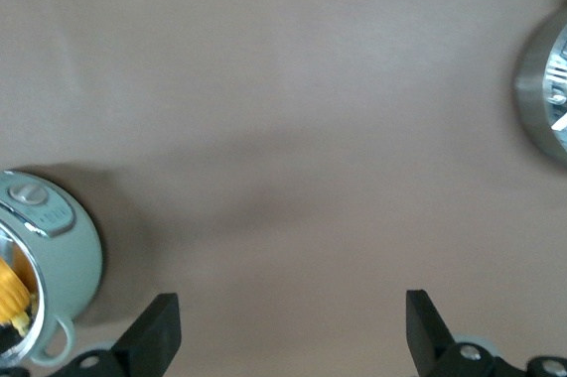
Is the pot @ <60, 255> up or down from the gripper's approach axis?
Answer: down
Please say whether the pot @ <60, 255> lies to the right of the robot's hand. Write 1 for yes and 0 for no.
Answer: 0
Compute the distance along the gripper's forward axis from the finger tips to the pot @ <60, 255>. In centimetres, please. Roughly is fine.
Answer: 30 cm
